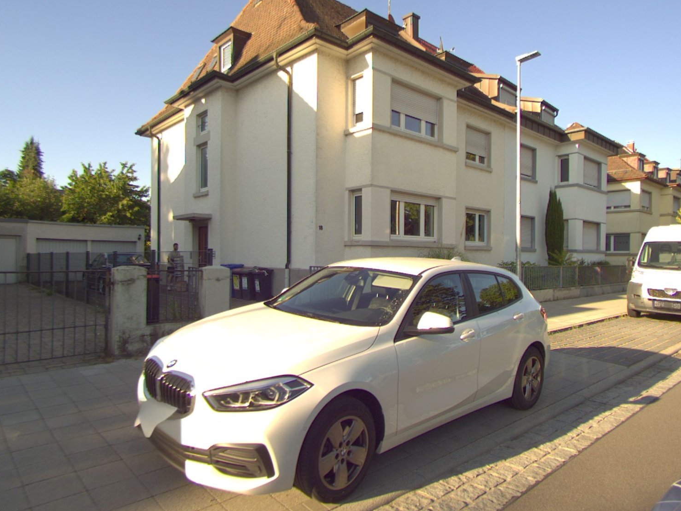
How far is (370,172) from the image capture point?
12374 millimetres

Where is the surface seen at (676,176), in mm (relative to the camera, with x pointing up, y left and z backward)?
(7063, -31069, -43539)

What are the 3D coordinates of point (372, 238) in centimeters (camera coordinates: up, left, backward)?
(45, -86, -1234)

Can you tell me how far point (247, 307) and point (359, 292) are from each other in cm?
144

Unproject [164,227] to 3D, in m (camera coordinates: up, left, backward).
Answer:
(1.18, 7.74, -19.78)

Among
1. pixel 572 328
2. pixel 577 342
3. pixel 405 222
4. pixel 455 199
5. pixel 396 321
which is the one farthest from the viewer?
pixel 455 199

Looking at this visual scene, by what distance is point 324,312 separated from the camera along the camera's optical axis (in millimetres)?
4860

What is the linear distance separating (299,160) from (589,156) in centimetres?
1744

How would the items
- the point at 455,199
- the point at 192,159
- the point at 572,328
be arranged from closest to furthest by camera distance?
the point at 572,328, the point at 455,199, the point at 192,159

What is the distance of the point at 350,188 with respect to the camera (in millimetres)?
13024

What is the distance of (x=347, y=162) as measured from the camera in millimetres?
13045

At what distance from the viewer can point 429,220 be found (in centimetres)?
1547

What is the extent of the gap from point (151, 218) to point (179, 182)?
3.36m

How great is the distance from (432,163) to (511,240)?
7.44 meters

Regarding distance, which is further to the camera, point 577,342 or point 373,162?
point 373,162

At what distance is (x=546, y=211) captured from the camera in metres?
22.0

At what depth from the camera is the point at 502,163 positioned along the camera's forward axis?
19.2m

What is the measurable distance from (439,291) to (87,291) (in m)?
4.54

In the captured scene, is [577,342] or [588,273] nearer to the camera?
[577,342]

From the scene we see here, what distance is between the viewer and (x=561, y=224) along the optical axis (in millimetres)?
21062

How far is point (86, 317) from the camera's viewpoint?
19.2 ft

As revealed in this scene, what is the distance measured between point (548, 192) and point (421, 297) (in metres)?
21.0
